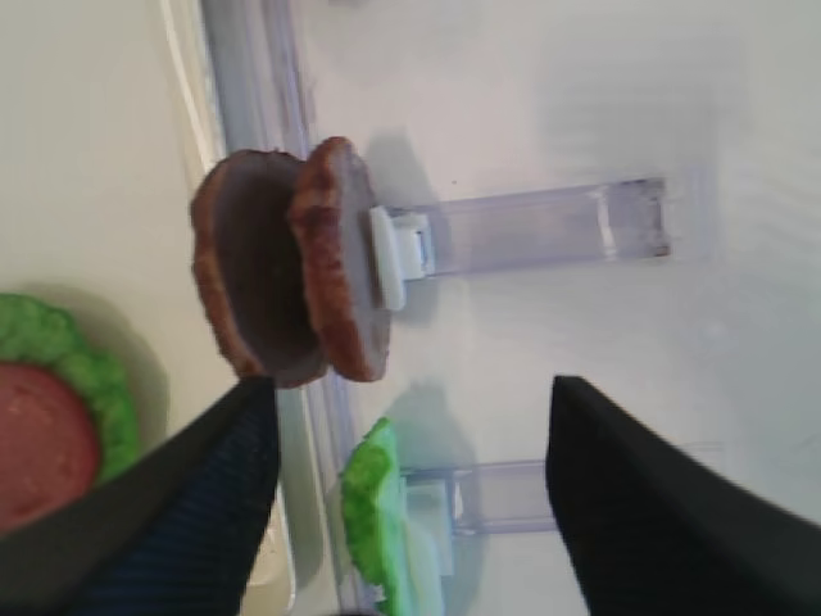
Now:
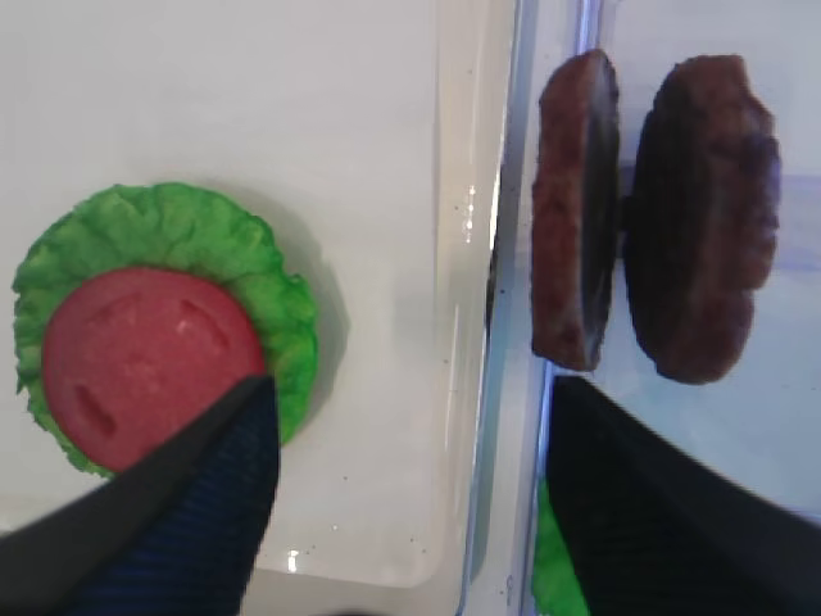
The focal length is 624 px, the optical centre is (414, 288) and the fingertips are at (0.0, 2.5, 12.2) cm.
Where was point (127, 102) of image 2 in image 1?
out of view
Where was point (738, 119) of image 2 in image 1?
[306, 197]
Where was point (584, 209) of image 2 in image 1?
[227, 276]
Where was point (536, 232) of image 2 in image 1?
[202, 298]
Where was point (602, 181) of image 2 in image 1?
[271, 244]
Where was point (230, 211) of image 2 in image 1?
[37, 308]
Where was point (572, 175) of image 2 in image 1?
[208, 255]
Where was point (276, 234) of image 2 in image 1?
[79, 319]
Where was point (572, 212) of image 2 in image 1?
[214, 281]
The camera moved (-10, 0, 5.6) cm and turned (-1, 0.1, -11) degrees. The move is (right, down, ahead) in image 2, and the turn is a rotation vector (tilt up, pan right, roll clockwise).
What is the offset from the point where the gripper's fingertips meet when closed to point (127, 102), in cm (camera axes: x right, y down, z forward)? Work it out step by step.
Match in image 1: out of view, so can't triangulate
Depth ≈ 24.6 cm
Right of the camera = (x - centre x) · depth / focal length = (127 - 414) · 24.6 / 624 = -11.3 cm
Down from the camera = (y - centre y) · depth / focal length = (102 - 288) · 24.6 / 624 = -7.3 cm
From the fingertips = (right, down, depth) - fingertips = (-11.3, -7.3, 24.6) - (0.0, 2.5, 12.2) = (-11.3, -9.8, 12.4) cm
Between the fingers? no
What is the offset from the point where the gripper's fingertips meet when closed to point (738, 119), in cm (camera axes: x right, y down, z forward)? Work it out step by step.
Match in image 1: (306, 197)
Lens distortion: small
With the camera's turn undone = (306, 197) rotated by (1, -0.1, 11) degrees = (325, 167)
Disparity in x = 325 - 738 = -413 px
Pixels from centre = 325 - 414 = -89 px
Depth = (focal length · move right - pixels from centre · move ahead) / disparity = (624 · (-10) - (-89) · 5.6) / (-413) = (-6240 - (-498.4)) / (-413) = -5741.6 / (-413) = 13.9 cm
Right of the camera = (x - centre x) · depth / focal length = (738 - 414) · 13.9 / 624 = 7.2 cm
Down from the camera = (y - centre y) · depth / focal length = (119 - 288) · 13.9 / 624 = -3.8 cm
From the fingertips = (right, down, depth) - fingertips = (7.2, -3.8, 13.9) - (0.0, 2.5, 12.2) = (7.2, -6.3, 1.7) cm
Between the fingers? no
